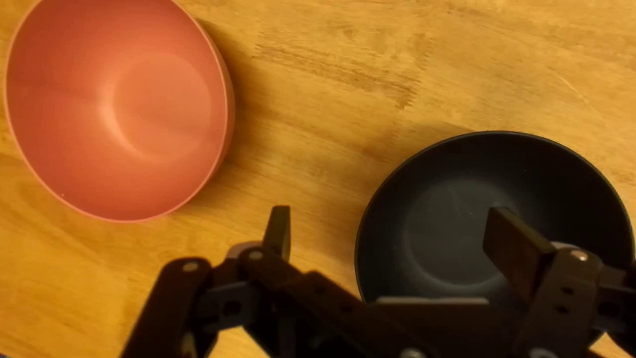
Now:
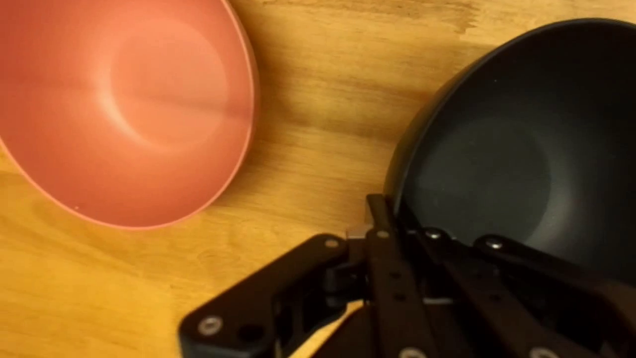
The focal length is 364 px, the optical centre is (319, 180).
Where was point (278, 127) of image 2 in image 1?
[246, 155]
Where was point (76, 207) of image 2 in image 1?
[62, 193]
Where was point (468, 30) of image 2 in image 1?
[406, 107]
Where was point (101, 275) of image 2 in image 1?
[67, 259]
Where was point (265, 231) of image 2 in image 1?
[221, 242]
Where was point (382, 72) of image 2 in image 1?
[336, 127]
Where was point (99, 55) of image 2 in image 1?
[109, 72]
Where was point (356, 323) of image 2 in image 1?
on the gripper
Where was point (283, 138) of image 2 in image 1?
[250, 166]
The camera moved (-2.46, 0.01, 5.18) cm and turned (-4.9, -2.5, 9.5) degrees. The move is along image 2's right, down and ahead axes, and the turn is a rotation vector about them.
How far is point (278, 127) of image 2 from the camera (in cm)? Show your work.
In image 1: (246, 155)
Lens distortion: small
Without the rotation = (246, 155) rotated by (4.9, 2.5, -9.5) degrees = (256, 135)
Shift in x = 256 - 278 = -22 px
Pixels from centre = 256 - 319 = -63 px
Depth = (focal length × move right - pixels from centre × move ahead) / shift = (364 × (-2.46) - (-63) × 5.18) / (-22) = (-895.44 - (-326.34)) / (-22) = -569.1 / (-22) = 25.9 cm
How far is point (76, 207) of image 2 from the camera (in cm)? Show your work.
In image 1: (62, 193)
Lens distortion: small
Without the rotation = (62, 193) rotated by (4.9, 2.5, -9.5) degrees = (89, 202)
Shift in x = 89 - 76 = 13 px
Pixels from centre = 89 - 319 = -230 px
Depth = (focal length × move right - pixels from centre × move ahead) / shift = (364 × (-2.46) - (-230) × 5.18) / 13 = (-895.44 - (-1191.4)) / 13 = 295.96 / 13 = 22.8 cm
